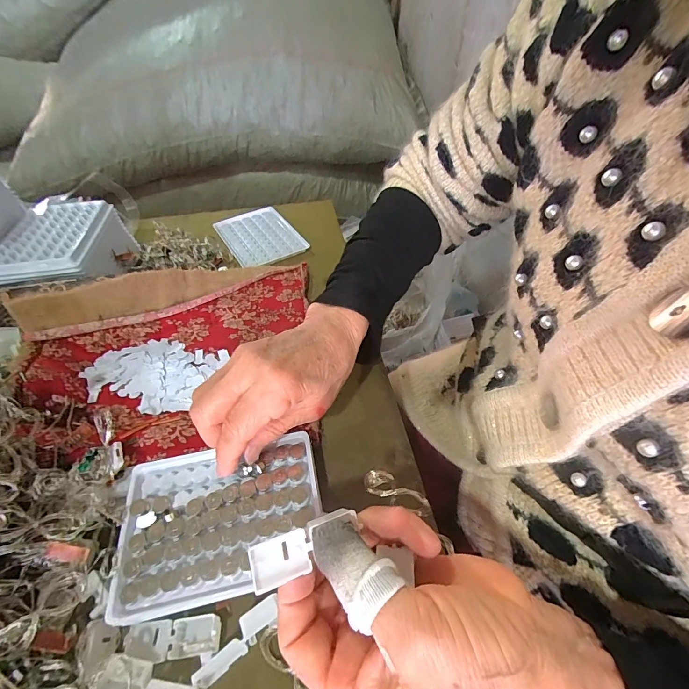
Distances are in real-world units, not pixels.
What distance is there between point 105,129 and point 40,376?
2.763 feet

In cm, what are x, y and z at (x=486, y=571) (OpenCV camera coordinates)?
(6.8, 10.8, 16.4)

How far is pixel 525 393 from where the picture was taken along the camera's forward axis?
0.224 m

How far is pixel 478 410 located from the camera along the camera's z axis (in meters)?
0.243

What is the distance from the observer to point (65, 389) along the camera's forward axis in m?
0.295

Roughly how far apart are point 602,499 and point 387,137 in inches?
46.54

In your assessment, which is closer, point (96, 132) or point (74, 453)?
point (74, 453)

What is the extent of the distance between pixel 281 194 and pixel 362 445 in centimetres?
126.0

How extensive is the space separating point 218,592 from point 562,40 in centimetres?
37.0

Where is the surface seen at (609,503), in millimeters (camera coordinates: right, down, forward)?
(144, 86, 187)

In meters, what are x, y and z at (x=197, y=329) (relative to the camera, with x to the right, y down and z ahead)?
(-0.153, -0.015, 0.357)

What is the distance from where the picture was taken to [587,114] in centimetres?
18.0

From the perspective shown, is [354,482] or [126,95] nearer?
[354,482]

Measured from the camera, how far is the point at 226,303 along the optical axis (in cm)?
37.6

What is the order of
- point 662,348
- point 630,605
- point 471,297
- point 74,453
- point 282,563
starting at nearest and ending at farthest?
1. point 662,348
2. point 282,563
3. point 630,605
4. point 74,453
5. point 471,297

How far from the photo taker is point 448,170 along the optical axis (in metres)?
0.292

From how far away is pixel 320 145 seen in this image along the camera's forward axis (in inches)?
44.07

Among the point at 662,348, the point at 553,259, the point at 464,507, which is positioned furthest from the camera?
the point at 464,507

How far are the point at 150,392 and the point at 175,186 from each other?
106.8 centimetres

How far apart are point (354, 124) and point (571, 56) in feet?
3.585

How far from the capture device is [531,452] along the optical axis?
205 millimetres

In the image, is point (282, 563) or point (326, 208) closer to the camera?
point (282, 563)

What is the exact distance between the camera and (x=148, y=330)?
351mm
